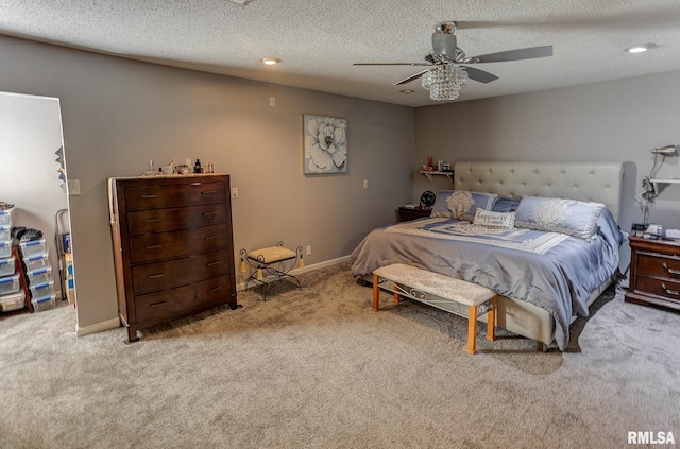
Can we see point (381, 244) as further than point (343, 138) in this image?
No

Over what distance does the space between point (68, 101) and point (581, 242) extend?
4.55 m

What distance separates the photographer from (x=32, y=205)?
384cm

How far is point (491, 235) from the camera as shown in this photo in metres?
3.71

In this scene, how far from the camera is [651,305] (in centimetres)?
350

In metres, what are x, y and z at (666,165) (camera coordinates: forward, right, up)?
(3.79, 3.34, 0.61)

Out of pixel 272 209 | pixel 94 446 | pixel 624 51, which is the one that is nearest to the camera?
pixel 94 446

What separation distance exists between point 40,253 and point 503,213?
4.81 metres

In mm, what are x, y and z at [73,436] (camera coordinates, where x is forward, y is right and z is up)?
(1982, -1420, -1134)

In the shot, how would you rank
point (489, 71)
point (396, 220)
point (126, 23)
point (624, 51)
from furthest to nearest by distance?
point (396, 220) → point (489, 71) → point (624, 51) → point (126, 23)

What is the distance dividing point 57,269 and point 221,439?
328cm

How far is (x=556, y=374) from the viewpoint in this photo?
2.49 m

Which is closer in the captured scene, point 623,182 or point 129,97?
point 129,97

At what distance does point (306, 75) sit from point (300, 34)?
1.25 metres

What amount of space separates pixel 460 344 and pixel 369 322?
0.80m

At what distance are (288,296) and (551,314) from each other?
2.44 m

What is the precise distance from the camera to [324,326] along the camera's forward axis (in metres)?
3.24

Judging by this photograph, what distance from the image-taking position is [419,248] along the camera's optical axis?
3590 millimetres

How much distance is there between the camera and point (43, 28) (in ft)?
7.94

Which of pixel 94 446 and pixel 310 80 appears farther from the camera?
pixel 310 80

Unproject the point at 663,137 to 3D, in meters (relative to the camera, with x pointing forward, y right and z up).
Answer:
(3.79, 3.30, 0.89)

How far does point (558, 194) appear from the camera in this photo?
4.49m

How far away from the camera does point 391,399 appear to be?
88.9 inches
